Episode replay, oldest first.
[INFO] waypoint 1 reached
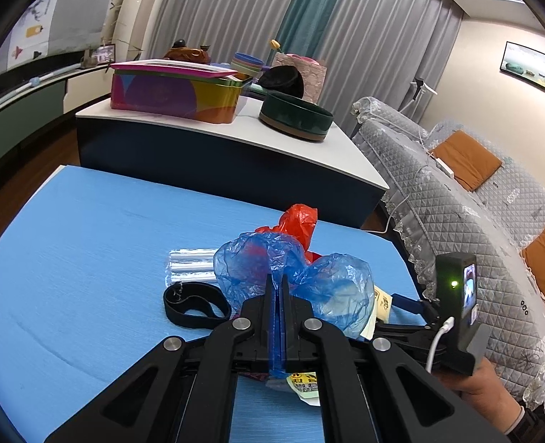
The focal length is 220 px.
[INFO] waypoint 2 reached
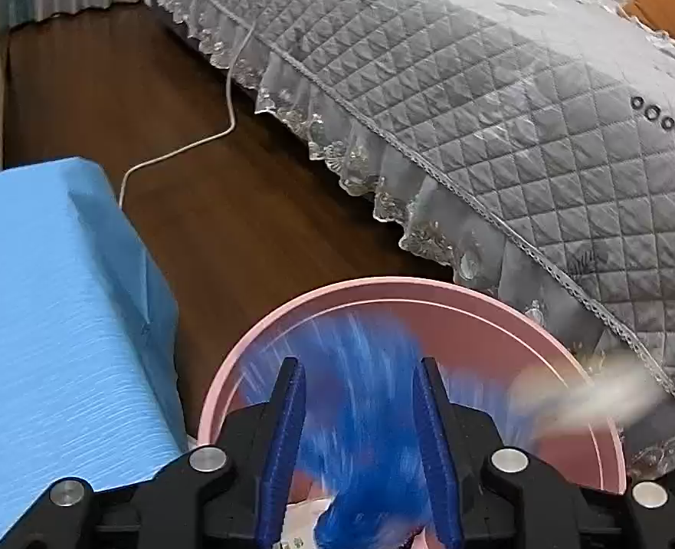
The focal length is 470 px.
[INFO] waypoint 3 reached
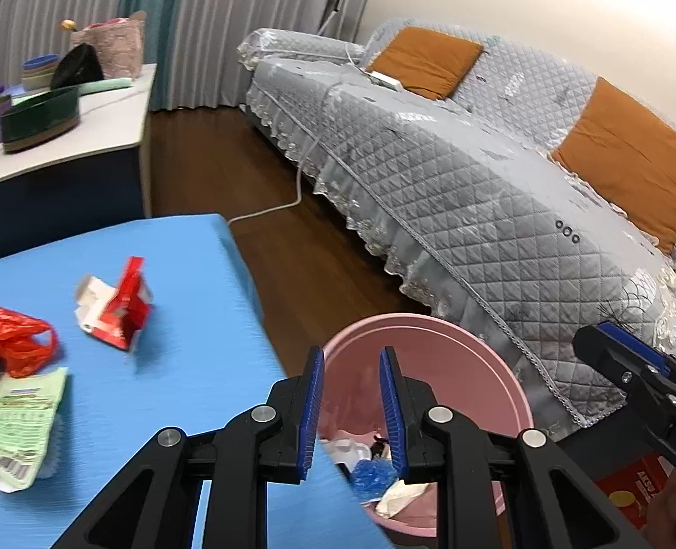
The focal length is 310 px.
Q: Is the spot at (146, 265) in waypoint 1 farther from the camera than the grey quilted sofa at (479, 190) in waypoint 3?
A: No
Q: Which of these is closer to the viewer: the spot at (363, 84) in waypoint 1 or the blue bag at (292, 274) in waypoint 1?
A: The blue bag at (292, 274) in waypoint 1
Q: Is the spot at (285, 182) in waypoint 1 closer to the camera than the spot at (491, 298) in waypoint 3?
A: Yes
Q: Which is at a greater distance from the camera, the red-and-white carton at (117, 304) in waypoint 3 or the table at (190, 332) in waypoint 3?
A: The table
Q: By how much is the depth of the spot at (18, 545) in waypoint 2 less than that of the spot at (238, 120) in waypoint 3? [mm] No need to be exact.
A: 1609 mm
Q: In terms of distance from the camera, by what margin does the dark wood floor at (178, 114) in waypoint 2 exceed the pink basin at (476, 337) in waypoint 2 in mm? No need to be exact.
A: 699 mm
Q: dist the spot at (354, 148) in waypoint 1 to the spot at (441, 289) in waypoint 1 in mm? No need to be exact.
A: 394 mm
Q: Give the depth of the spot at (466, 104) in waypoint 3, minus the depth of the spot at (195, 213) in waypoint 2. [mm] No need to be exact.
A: 315 mm
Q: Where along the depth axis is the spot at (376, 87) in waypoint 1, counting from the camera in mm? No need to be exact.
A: 1712 mm
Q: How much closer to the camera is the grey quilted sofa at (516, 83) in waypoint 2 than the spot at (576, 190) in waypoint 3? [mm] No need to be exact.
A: 144 mm
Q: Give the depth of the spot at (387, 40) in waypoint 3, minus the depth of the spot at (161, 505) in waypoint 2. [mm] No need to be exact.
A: 1314 mm
